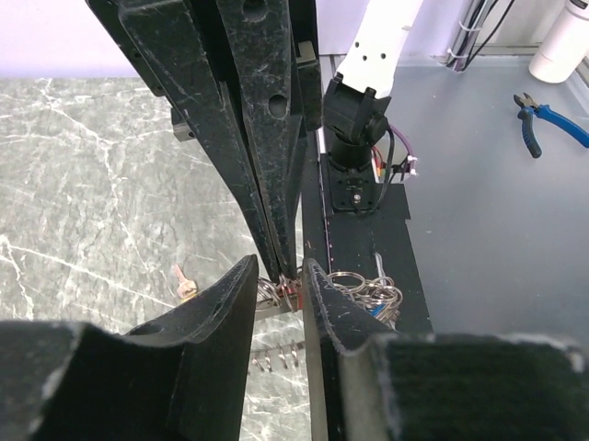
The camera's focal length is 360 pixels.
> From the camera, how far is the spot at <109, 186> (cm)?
about 55.8 cm
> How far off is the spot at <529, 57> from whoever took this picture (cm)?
about 74.5 cm
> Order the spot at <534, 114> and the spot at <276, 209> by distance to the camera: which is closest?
the spot at <276, 209>
